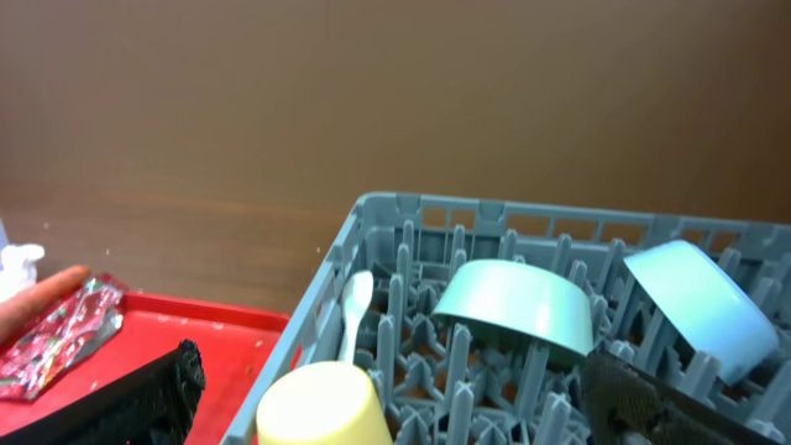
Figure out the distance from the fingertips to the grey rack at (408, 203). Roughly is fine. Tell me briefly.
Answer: 37 cm in a straight line.
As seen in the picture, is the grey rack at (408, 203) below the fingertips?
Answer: No.
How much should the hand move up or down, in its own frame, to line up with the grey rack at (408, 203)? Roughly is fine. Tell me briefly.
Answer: The gripper should go 10 cm down.
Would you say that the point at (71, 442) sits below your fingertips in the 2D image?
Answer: Yes.
